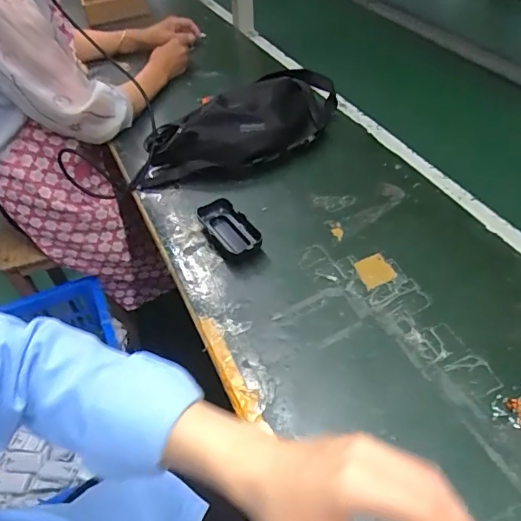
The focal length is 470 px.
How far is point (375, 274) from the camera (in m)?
0.602
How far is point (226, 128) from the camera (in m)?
0.746
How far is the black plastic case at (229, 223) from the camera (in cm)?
66.2
